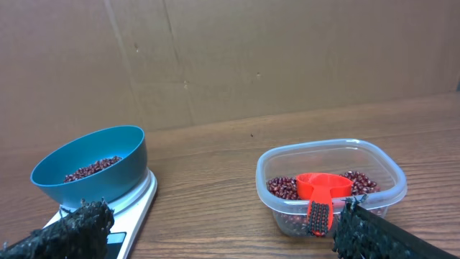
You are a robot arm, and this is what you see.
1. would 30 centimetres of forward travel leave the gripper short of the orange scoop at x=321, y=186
Nope
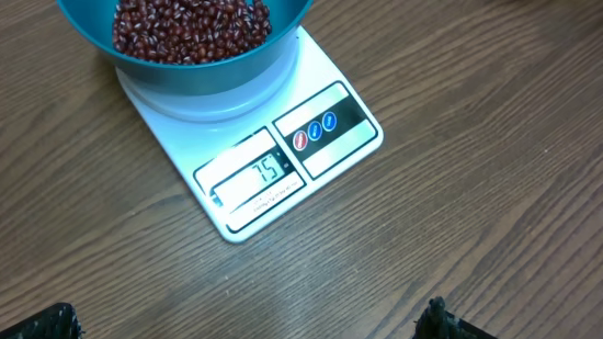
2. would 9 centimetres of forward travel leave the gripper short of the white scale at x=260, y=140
Yep
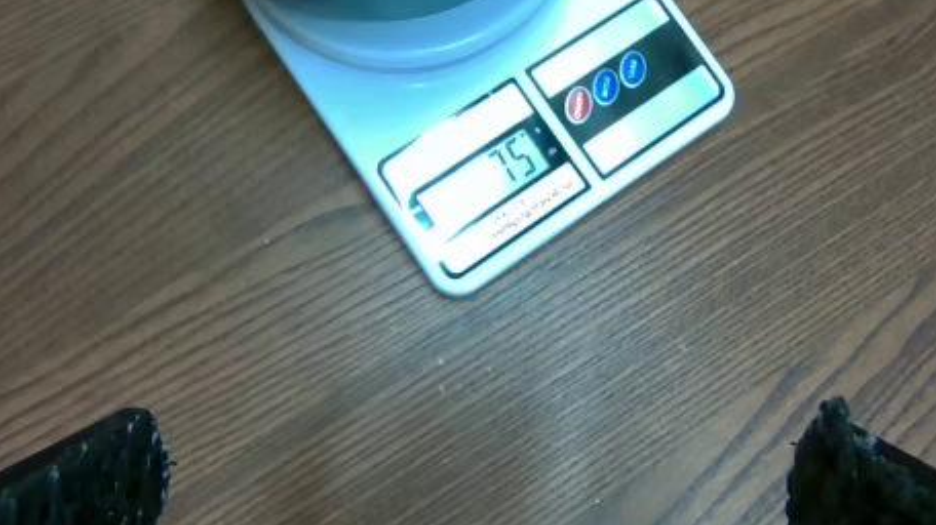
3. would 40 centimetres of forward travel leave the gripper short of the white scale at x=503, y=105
Nope
